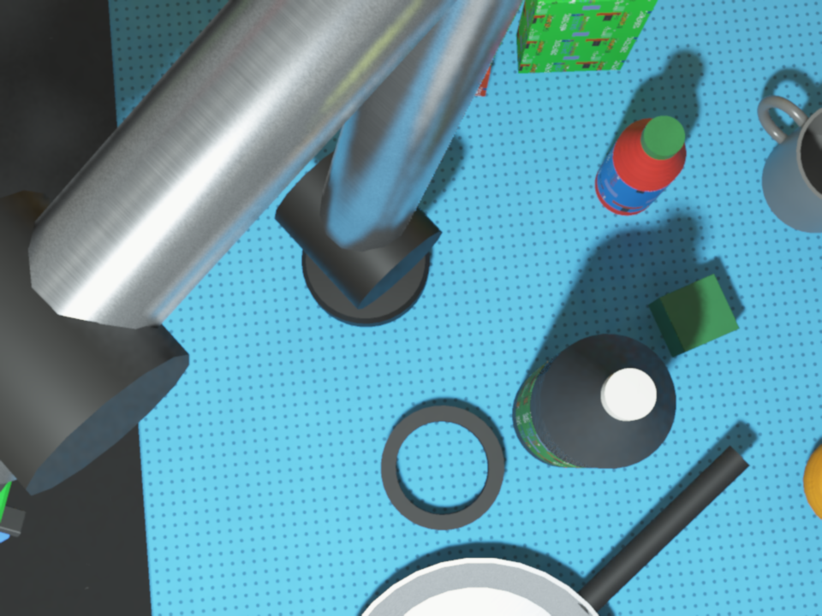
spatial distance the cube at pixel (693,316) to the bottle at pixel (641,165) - 0.143 m
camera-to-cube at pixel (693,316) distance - 0.999 m
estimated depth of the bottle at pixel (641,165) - 0.931 m
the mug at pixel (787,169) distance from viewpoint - 0.993 m
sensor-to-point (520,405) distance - 0.961 m
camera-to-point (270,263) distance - 1.053 m
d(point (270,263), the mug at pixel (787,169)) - 0.431 m
